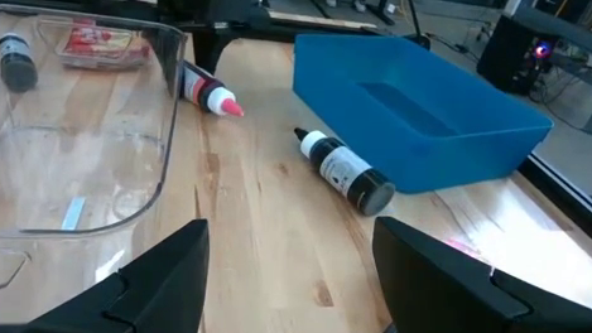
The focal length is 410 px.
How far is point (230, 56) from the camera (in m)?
0.610
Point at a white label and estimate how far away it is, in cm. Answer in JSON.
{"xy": [343, 165], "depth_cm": 35.5}
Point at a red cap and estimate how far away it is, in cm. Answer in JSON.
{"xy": [231, 109], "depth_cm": 42.6}
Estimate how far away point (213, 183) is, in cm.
35.6
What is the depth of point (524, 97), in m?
3.171
